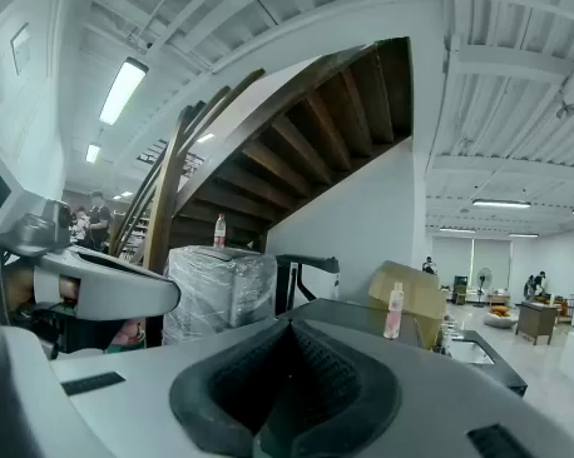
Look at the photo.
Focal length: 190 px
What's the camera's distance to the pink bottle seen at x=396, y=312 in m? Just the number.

0.62

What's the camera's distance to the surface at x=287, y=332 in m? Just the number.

0.10

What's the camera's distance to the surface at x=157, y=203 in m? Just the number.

1.41

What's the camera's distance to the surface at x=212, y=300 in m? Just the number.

0.96

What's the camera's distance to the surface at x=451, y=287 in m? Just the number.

4.29

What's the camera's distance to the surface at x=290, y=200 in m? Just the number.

2.21

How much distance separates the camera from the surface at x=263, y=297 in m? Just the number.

1.13

